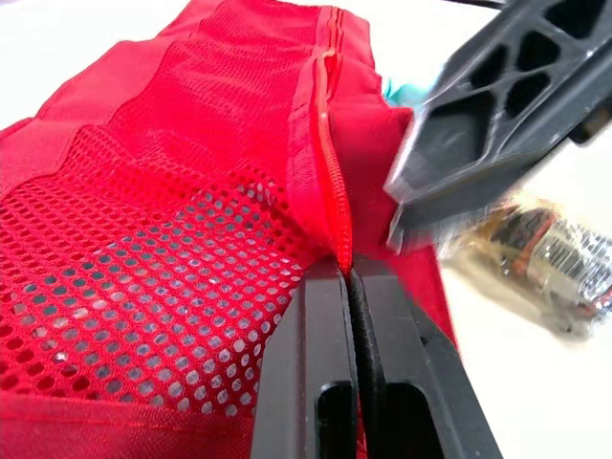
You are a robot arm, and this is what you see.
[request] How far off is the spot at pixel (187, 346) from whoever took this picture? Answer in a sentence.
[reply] In camera coordinates, the spot at pixel (187, 346) has a depth of 0.081 meters.
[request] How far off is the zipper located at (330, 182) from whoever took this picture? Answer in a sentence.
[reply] In camera coordinates, the zipper located at (330, 182) has a depth of 0.095 meters.
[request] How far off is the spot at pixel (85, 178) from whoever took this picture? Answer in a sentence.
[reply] In camera coordinates, the spot at pixel (85, 178) has a depth of 0.125 meters.
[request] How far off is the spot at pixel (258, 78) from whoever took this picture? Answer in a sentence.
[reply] In camera coordinates, the spot at pixel (258, 78) has a depth of 0.158 meters.
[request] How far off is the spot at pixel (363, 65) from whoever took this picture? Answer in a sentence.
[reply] In camera coordinates, the spot at pixel (363, 65) has a depth of 0.199 meters.
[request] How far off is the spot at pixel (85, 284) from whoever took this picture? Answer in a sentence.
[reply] In camera coordinates, the spot at pixel (85, 284) has a depth of 0.095 meters.
